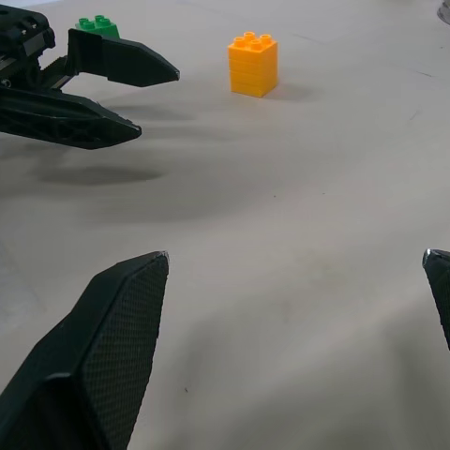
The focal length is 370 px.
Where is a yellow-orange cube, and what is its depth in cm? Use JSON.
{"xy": [252, 53], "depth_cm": 27.6}
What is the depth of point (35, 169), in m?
0.23
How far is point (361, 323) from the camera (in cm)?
13.7
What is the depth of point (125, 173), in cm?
22.1
